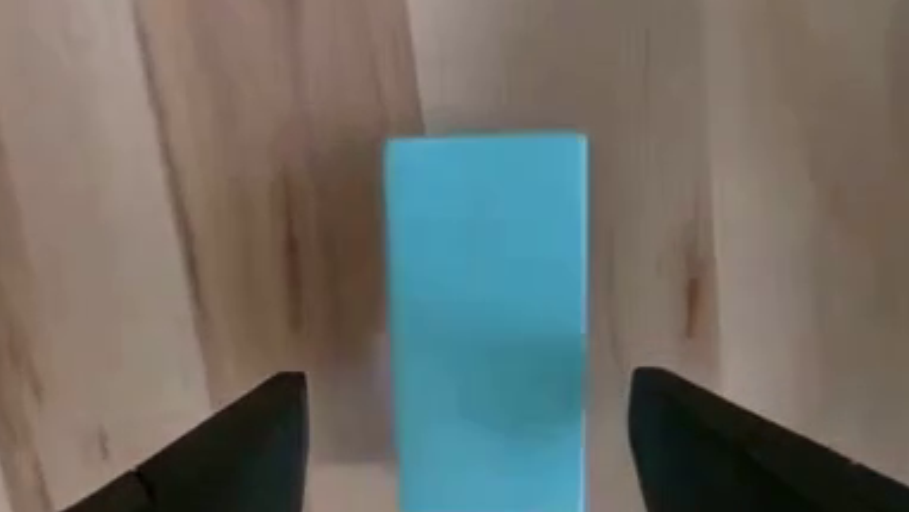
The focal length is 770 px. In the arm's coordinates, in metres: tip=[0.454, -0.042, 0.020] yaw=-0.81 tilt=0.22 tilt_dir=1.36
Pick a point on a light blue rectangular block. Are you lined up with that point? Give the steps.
Light blue rectangular block: pixel (489, 325)
Where the gripper would land: (481, 380)
Gap right in the picture ≈ 0.002 m
Gap up in the picture ≈ 0.009 m
Picture right, in the arm's axes = (cos(yaw), sin(yaw)) = (cos(-0.81), sin(-0.81)) = (0.689, -0.724)
Picture up, in the arm's axes = (-sin(yaw), cos(yaw)) = (0.724, 0.689)
Move = gap right × picture right + gap up × picture up = 0.002 × (0.689, -0.724) + 0.009 × (0.724, 0.689) = (0.008, 0.005) m
New position = tip + move = (0.454, -0.042) + (0.008, 0.005) = (0.462, -0.037) m
Length of the move = √(0.008² + 0.005²) = 0.009 m
Lined up (within 0.02 m)? 0.009 < 0.02, so yes
